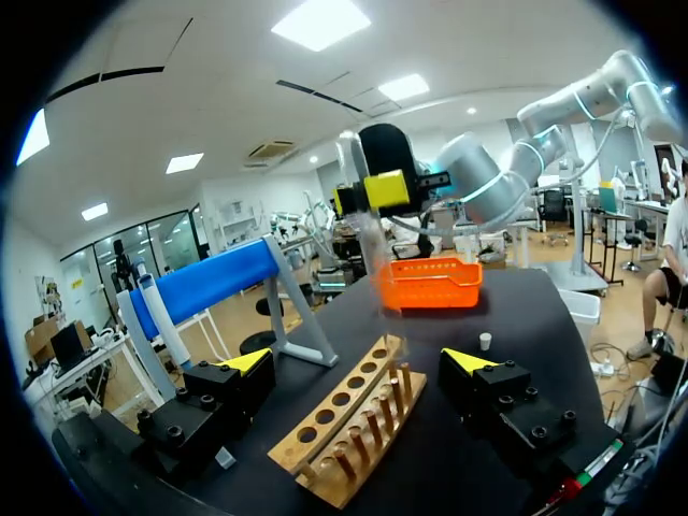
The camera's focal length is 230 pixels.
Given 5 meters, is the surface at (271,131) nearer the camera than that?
Yes.
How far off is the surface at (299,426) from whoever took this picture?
Approx. 0.20 meters.
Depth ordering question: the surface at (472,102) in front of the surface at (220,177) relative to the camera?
Yes.
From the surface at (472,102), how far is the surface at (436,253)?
Approx. 2.78 meters.
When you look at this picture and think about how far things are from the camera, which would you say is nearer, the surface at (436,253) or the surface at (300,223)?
The surface at (300,223).
